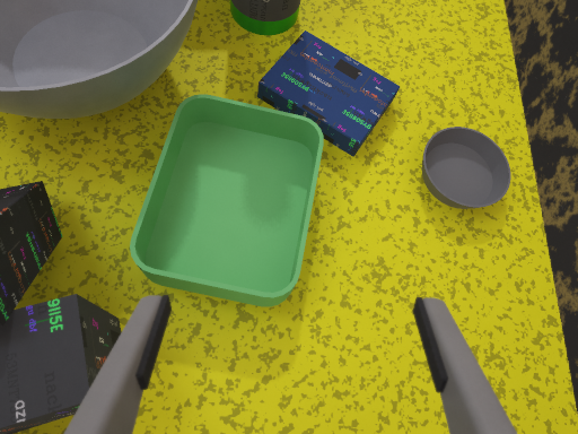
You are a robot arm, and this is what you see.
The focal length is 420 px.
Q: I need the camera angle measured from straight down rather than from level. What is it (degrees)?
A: 23
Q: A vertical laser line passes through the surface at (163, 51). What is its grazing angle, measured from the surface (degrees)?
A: 11
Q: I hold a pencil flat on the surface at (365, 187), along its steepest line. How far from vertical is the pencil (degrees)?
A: 90
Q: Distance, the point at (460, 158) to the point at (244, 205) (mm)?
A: 176
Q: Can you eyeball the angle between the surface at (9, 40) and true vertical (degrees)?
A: 42
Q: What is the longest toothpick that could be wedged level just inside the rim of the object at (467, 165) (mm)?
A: 65
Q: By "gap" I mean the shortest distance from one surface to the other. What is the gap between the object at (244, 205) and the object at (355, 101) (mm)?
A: 13
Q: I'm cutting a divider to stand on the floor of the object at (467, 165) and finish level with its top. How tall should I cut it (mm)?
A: 14
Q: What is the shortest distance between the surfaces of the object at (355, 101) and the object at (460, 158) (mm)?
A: 41
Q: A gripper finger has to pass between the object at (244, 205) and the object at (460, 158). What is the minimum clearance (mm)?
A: 79
